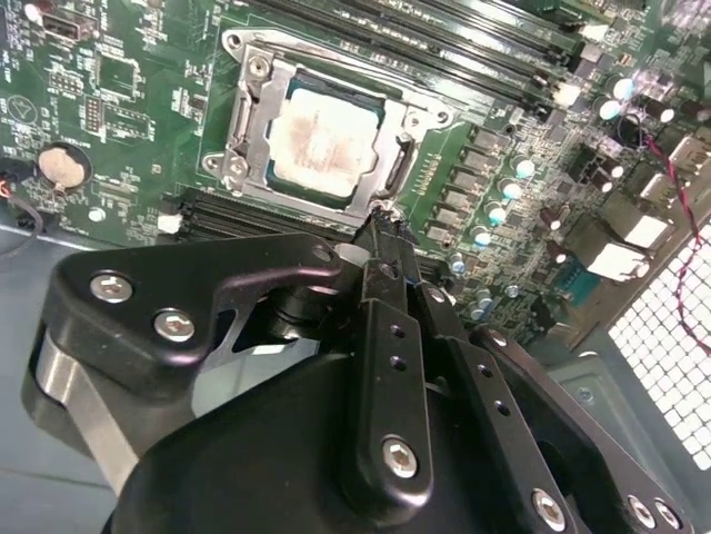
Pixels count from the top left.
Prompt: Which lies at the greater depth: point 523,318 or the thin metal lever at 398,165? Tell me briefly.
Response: Looks like point 523,318.

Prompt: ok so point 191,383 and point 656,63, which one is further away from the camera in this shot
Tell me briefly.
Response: Point 656,63 is further away.

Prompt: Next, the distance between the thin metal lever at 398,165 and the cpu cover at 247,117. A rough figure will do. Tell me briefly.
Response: 7 centimetres

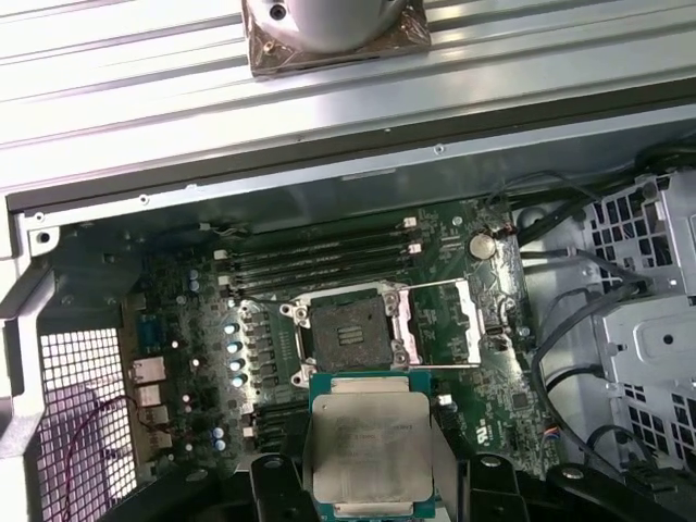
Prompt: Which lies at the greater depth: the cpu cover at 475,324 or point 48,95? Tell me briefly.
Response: Looks like point 48,95.

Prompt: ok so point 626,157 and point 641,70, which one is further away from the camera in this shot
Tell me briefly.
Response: Point 641,70 is further away.

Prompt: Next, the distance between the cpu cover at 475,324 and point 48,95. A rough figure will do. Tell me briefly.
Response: 41 centimetres

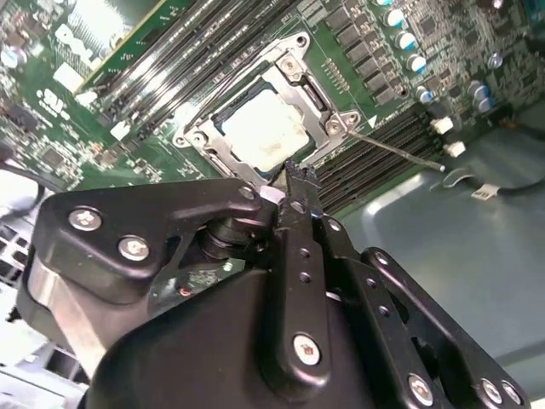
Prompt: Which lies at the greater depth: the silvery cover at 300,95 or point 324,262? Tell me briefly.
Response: Looks like the silvery cover at 300,95.

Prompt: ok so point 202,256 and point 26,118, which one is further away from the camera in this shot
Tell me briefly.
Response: Point 26,118 is further away.

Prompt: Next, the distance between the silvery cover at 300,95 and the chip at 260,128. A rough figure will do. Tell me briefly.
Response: 3 centimetres

